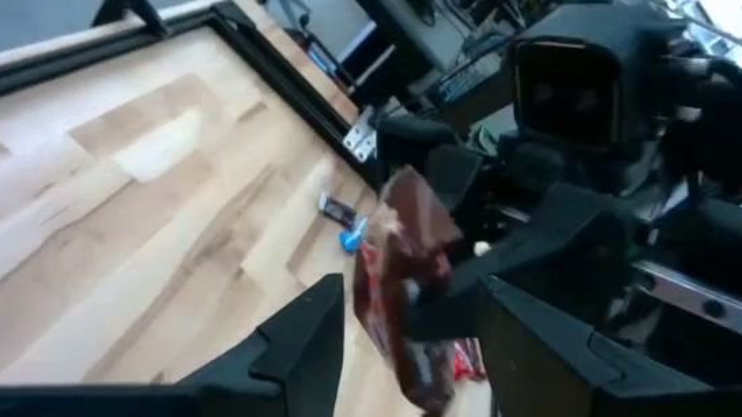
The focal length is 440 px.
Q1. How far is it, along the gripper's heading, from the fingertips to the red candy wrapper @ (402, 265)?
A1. roughly 1.5 cm

